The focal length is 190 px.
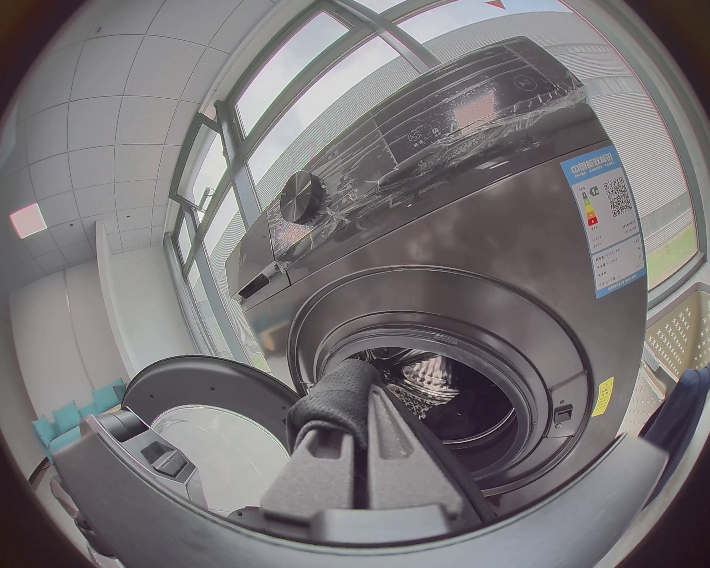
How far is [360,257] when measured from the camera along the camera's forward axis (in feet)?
0.626

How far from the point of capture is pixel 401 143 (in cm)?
13.6

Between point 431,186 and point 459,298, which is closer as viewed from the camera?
point 431,186

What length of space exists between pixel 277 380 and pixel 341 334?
18.4 cm

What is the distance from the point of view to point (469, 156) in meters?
0.114

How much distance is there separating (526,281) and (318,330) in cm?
24.7

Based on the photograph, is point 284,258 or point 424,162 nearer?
point 424,162

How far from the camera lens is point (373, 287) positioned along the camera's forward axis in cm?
19.8

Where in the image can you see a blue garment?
(685,408)

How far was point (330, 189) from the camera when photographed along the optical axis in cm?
18.2

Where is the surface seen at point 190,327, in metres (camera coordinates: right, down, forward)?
(-2.944, 0.794, 2.715)

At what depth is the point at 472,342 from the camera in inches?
6.41

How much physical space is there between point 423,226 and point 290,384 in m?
0.376

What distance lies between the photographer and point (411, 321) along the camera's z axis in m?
0.192

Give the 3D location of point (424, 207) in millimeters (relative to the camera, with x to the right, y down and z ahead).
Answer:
(56, -62, 146)

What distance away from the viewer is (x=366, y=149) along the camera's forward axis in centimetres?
15.5

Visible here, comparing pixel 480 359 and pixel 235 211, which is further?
pixel 235 211

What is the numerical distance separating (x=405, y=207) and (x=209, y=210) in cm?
256.8
